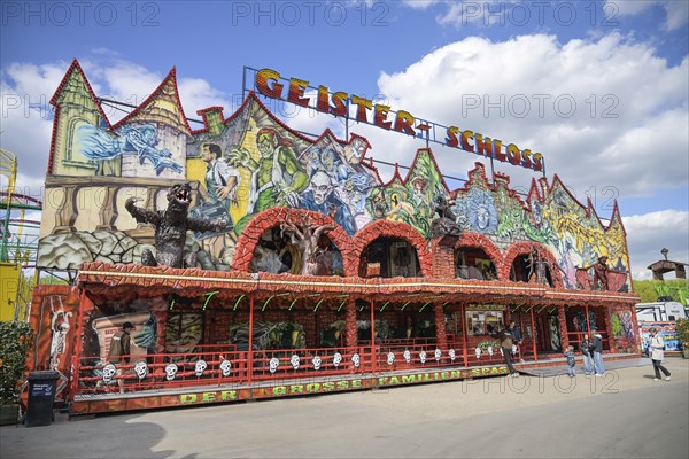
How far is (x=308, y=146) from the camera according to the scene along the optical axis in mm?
20719

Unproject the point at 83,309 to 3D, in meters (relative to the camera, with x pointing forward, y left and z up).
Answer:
(12.48, 7.05, -2.15)

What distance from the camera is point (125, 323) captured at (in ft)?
47.0

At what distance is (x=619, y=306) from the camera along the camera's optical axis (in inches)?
1092

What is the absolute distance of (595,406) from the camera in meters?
11.5

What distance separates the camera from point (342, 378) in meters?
15.5

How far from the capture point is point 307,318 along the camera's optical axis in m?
20.2

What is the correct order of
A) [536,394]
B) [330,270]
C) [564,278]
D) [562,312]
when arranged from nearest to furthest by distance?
[536,394]
[330,270]
[562,312]
[564,278]

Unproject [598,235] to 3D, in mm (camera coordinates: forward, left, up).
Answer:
(33375, -18350, -456)

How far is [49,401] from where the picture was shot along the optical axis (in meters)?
10.6

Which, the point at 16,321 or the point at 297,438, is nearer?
the point at 297,438

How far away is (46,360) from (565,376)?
1818cm

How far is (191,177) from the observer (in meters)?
17.8

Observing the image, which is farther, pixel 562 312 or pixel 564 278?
pixel 564 278

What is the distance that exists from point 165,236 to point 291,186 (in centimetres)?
585

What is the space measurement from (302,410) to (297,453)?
4620mm

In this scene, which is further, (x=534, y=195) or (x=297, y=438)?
(x=534, y=195)

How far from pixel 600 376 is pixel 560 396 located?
6296 mm

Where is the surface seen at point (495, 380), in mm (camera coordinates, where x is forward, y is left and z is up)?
(17969, -5865, -5865)

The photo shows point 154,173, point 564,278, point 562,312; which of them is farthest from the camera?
point 564,278

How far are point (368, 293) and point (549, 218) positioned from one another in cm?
1854

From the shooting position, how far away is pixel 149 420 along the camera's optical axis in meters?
11.0

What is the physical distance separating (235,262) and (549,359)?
15.6m
